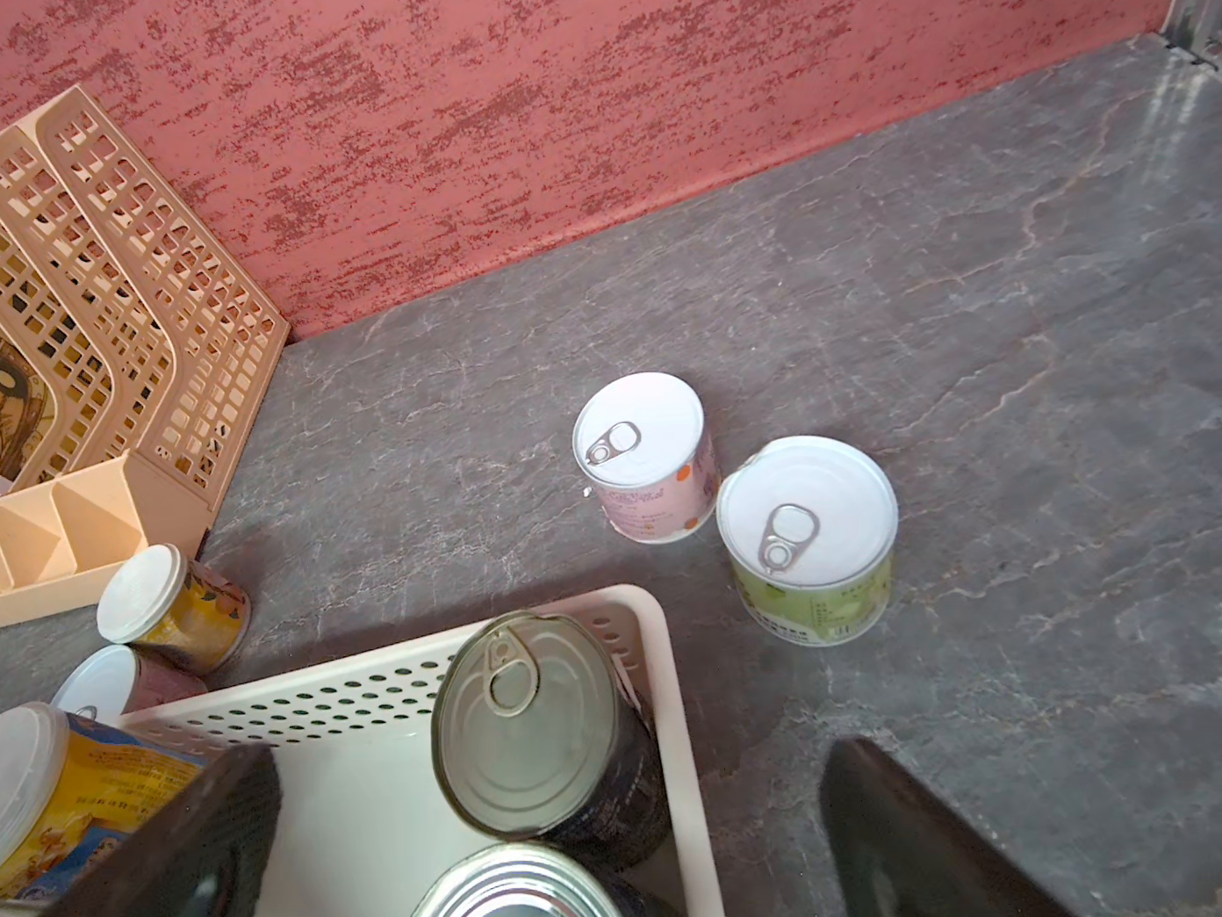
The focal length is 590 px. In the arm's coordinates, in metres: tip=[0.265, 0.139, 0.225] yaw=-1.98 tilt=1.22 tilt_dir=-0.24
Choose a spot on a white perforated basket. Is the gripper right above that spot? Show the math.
White perforated basket: at (371, 834)
Going straight down, the gripper lands at: (712, 889)
Error right in the image ≈ -0.193 m
Error up in the image ≈ 0.037 m
Image right, in the arm's axes = (cos(yaw), sin(yaw)) = (cos(-1.98), sin(-1.98)) = (-0.398, -0.917)
Image up, in the arm's axes = (-sin(yaw), cos(yaw)) = (0.917, -0.398)
Move = error right × image right + error up × image up = -0.193 × (-0.398, -0.917) + 0.037 × (0.917, -0.398) = (0.111, 0.162) m
Target = tip + move = (0.265, 0.139) + (0.111, 0.162) = (0.376, 0.301) m
Distance to move = √(0.111² + 0.162²) = 0.196 m
Lined up (within 0.02 m)? 0.196 ≥ 0.02, so no
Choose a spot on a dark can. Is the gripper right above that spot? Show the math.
Dark can: at (547, 757)
Going straight down, the gripper lands at: (712, 889)
Error right in the image ≈ -0.046 m
Error up in the image ≈ 0.035 m
Image right, in the arm's axes = (cos(yaw), sin(yaw)) = (cos(-1.98), sin(-1.98)) = (-0.398, -0.917)
Image up, in the arm's axes = (-sin(yaw), cos(yaw)) = (0.917, -0.398)
Move = error right × image right + error up × image up = -0.046 × (-0.398, -0.917) + 0.035 × (0.917, -0.398) = (0.050, 0.028) m
Target = tip + move = (0.265, 0.139) + (0.050, 0.028) = (0.315, 0.167) m
Distance to move = √(0.050² + 0.028²) = 0.057 m
Lined up (within 0.02 m)? 0.057 ≥ 0.02, so no
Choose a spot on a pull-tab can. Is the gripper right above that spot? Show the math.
Pull-tab can: at (641, 436)
Going straight down, the gripper lands at: (712, 889)
Error right in the image ≈ -0.009 m
Error up in the image ≈ 0.199 m
Image right, in the arm's axes = (cos(yaw), sin(yaw)) = (cos(-1.98), sin(-1.98)) = (-0.398, -0.917)
Image up, in the arm's axes = (-sin(yaw), cos(yaw)) = (0.917, -0.398)
Move = error right × image right + error up × image up = -0.009 × (-0.398, -0.917) + 0.199 × (0.917, -0.398) = (0.186, -0.071) m
Target = tip + move = (0.265, 0.139) + (0.186, -0.071) = (0.451, 0.068) m
Distance to move = √(0.186² + (-0.071)²) = 0.199 m
Lined up (within 0.02 m)? 0.199 ≥ 0.02, so no
